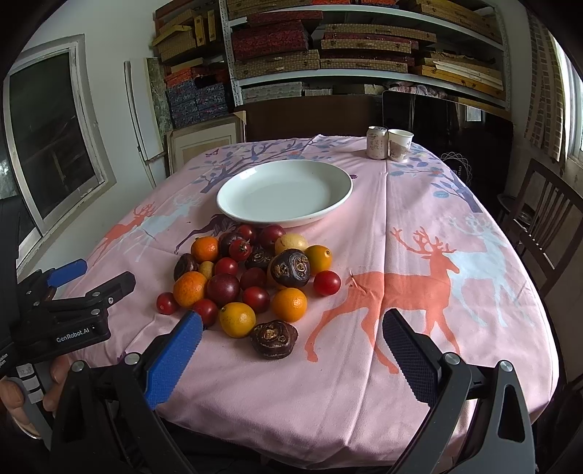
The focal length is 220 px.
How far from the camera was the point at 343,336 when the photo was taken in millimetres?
206

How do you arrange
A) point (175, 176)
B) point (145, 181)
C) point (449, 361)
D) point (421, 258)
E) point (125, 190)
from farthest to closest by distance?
point (145, 181) → point (125, 190) → point (175, 176) → point (421, 258) → point (449, 361)

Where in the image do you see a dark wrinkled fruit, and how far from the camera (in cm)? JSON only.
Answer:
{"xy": [273, 339], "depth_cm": 19.2}

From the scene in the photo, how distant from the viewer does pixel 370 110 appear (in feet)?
3.586

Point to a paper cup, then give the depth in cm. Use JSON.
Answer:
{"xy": [399, 145], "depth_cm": 51.2}

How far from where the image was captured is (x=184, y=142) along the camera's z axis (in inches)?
53.42

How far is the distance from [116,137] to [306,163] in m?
1.386

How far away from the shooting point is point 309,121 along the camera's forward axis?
48.16 inches

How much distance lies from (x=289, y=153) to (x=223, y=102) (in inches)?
42.58

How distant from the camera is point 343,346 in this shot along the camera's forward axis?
0.195 metres

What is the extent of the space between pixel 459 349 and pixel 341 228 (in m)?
0.246

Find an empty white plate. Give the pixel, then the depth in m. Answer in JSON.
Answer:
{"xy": [284, 193], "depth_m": 0.442}

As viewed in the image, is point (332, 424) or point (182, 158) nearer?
point (332, 424)

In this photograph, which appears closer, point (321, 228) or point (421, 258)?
point (421, 258)

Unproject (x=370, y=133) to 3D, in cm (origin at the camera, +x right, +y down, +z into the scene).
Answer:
(21.4, -32.0, 54.2)

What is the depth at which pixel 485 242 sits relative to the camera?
10.57 inches

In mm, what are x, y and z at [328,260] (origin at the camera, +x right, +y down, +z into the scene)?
(42, 14, 262)

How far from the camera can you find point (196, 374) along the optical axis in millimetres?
179

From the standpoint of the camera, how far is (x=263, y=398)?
159 mm

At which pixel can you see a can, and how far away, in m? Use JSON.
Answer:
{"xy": [376, 142], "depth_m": 0.543}

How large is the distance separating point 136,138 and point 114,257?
1.341 meters
